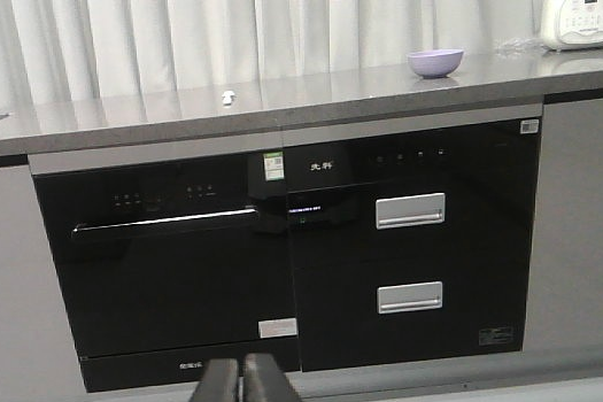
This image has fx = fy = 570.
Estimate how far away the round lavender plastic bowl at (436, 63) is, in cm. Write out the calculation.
Physical size ≈ 11.9 cm
Edges: (409, 63), (458, 63)
Apparent size = 458 − 409 = 49 px
Depth = focal length × physical size / apparent size = 570 × 11.9 / 49 = 138.4 cm
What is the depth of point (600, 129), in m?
1.284
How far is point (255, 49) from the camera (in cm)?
180.6
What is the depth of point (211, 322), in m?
1.484
